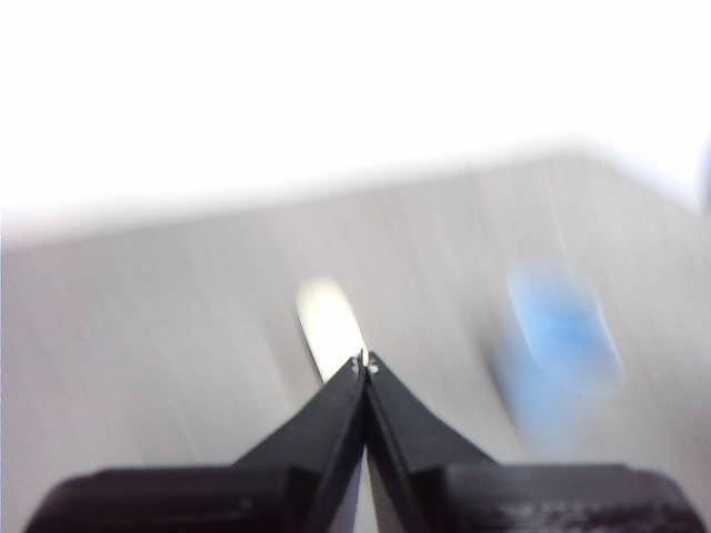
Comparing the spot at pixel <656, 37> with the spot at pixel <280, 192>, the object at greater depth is the spot at pixel <656, 37>.
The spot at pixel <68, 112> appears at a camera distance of 64 cm.
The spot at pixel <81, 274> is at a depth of 60 cm.
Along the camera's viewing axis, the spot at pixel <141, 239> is 66 cm out.
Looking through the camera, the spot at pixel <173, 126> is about 71 cm away.
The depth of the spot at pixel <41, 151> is 65 cm.
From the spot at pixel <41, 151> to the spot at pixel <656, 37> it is 101 cm.
